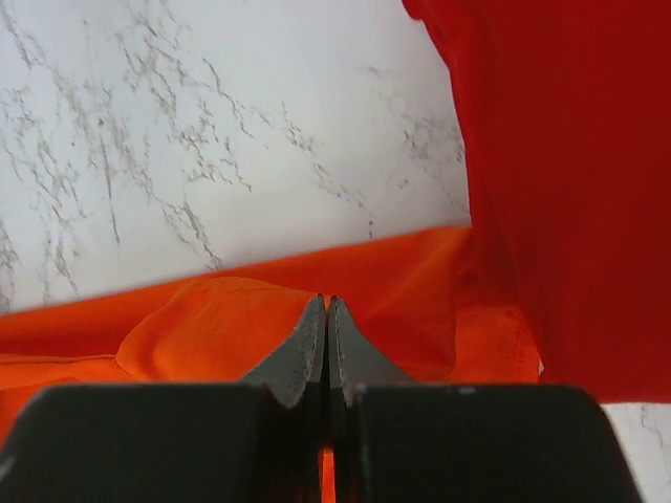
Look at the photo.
Query: Measure how far pixel (332, 74) and pixel (636, 138) are from each other. I need it in cm. Roughly is fine.
Result: 16
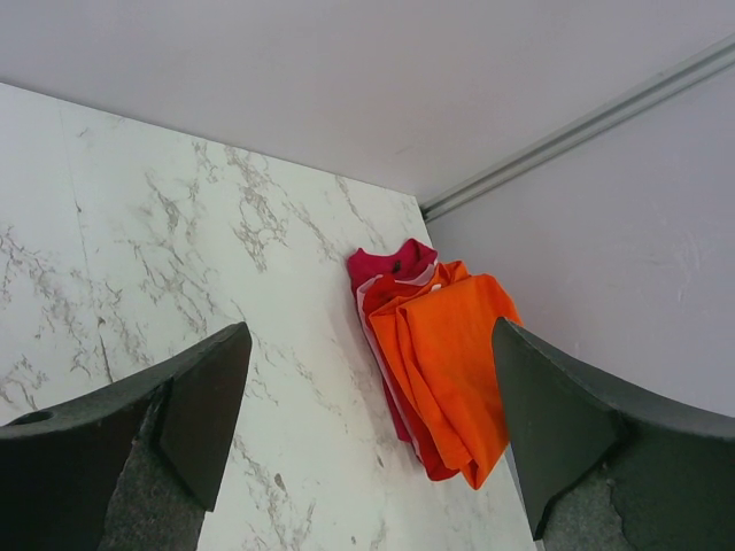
Query: Measure how far pixel (299, 169) and pixel (438, 234) are from each other. I need it in cm. Roughly is fine.
Result: 34
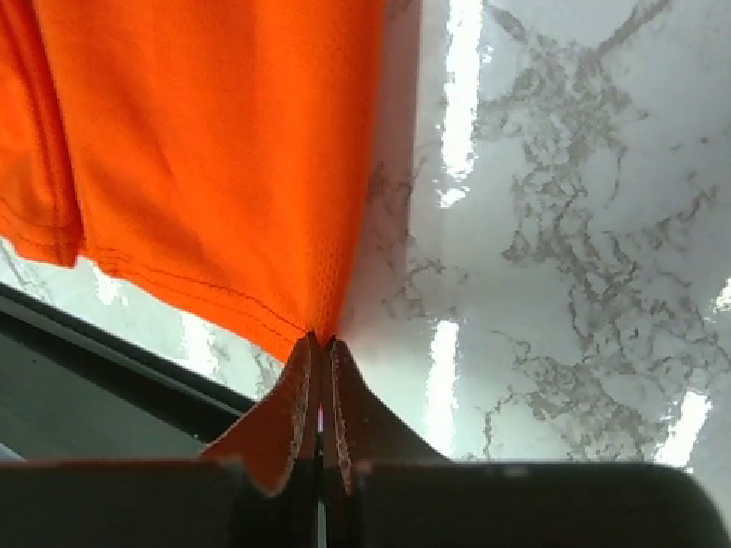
Query: Measure how far pixel (625, 242) and pixel (619, 185) are from each other. I need it in cm. Roughly is fine.
Result: 1
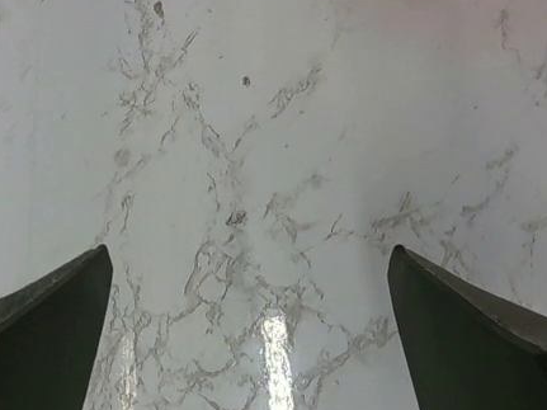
Query: Measure how far pixel (392, 88) and pixel (141, 291) are from each other. I need it in cm. Roughly is fine.
Result: 18
